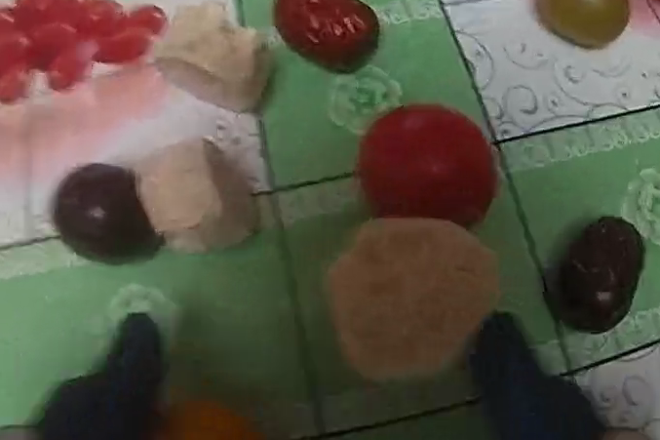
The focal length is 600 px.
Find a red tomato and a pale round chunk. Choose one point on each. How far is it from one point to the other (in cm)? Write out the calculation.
Red tomato: at (425, 162), depth: about 12.1 cm
Pale round chunk: at (414, 286), depth: about 10.6 cm
Offset across the image: about 2.3 cm
Depth offset = 12.1 - 10.6 = 1.5 cm
Straight-line distance = sqrt(offset across the image^2 + depth offset^2) = sqrt(2.3^2 + 1.5^2) = 2.7 cm
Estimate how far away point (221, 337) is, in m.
0.134
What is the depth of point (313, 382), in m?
0.128
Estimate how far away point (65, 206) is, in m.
0.128
